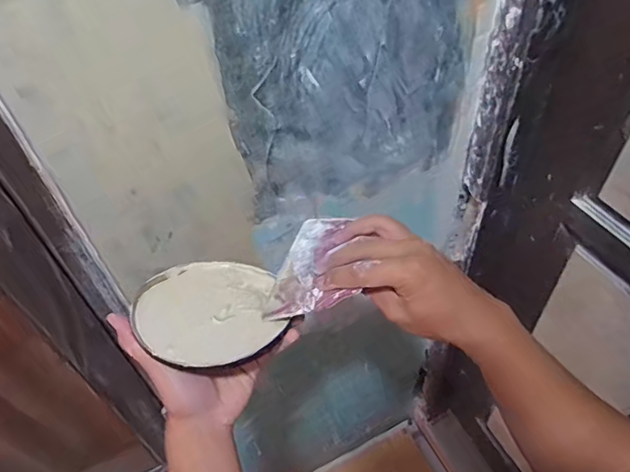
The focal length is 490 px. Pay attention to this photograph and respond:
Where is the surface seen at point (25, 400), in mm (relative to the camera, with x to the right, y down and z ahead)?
(-691, 394, 1142)

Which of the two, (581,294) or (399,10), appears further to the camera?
(581,294)

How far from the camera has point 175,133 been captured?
20.95 inches

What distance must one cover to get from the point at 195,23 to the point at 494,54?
40.4 cm

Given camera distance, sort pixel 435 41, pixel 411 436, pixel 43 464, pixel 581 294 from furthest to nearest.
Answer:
pixel 411 436, pixel 43 464, pixel 581 294, pixel 435 41

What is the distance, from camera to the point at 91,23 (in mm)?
428

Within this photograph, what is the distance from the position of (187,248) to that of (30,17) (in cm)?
32.8

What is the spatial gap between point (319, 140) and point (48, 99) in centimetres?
31.6

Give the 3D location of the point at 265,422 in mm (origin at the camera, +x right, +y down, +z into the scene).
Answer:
(-121, 460, 1195)

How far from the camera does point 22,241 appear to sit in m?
0.555

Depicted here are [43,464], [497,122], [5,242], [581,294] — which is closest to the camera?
[5,242]

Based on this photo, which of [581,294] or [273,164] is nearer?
[273,164]

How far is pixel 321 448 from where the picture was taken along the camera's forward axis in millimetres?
1344

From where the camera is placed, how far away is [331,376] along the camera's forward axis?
1.244 metres

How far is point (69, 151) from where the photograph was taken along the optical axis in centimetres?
50.0

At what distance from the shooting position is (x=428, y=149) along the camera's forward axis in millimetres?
747

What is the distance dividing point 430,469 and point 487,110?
1.138 meters

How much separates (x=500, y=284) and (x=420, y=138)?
0.406 meters

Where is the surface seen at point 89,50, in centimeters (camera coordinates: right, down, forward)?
(-20.8, -17.1, 44.2)

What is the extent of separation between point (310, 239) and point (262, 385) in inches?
30.32

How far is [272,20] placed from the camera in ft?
1.650

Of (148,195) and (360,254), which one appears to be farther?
(148,195)

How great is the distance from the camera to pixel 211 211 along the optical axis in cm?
63.6
